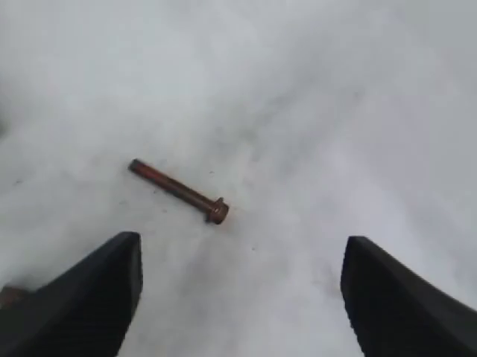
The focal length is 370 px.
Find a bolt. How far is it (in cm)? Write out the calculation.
Position in the image: (179, 190)
Endpoints: (133, 173), (226, 215)
Size in the image = √((226 - 133)² + (215 - 173)²) = 102 px
Actual size ≈ 6.9 cm
Distance = focal length × actual size / size in the image = 370 × 6.9 / 102 = 25.0 cm
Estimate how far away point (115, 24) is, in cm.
27.9
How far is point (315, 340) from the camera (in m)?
0.261
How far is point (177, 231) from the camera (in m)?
0.246
